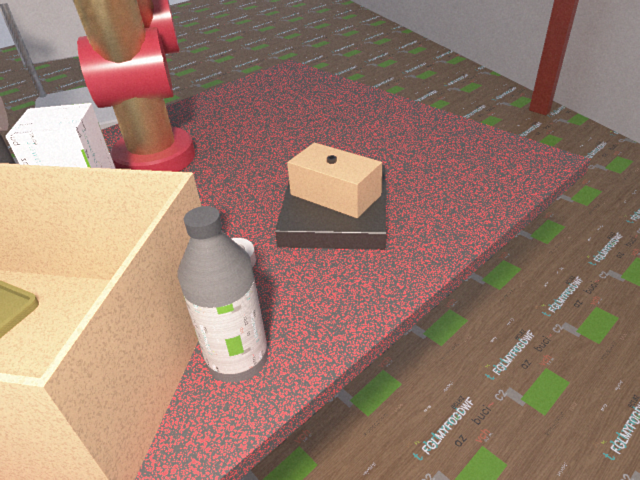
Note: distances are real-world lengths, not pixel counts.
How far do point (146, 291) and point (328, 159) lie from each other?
328 millimetres

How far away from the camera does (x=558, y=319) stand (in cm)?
157.3

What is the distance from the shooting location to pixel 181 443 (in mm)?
461

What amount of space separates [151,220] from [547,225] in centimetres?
176.4

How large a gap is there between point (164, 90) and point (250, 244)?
11.96 inches

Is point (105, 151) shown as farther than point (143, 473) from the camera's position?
Yes

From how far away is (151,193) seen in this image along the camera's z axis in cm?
53.1

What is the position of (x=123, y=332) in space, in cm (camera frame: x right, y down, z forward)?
(-16.1, 7.6, 40.2)

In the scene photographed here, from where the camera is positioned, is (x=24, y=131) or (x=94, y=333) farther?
(x=24, y=131)

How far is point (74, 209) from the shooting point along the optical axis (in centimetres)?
56.7

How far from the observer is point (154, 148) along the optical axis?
2.707 ft

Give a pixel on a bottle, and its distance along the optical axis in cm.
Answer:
(222, 299), 43.4 cm

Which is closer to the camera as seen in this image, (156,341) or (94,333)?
(94,333)

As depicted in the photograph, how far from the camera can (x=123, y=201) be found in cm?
54.5

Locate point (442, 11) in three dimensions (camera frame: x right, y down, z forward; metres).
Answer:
(0.874, -1.631, 3.504)

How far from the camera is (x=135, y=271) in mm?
414

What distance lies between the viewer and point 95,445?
375mm

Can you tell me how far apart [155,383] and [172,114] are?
28.01 inches
